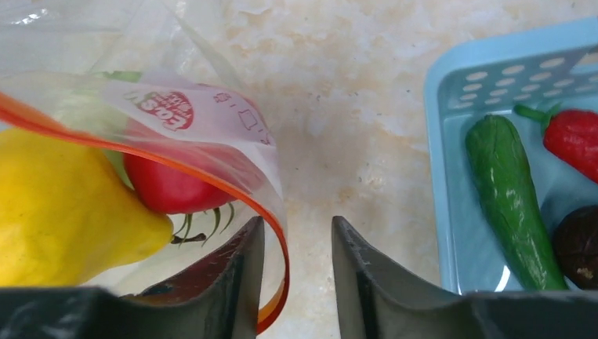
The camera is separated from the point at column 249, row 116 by 16.1 centimeters.
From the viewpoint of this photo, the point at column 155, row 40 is 30.3 centimeters away.
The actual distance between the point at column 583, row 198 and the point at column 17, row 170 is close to 27.5 centimeters.
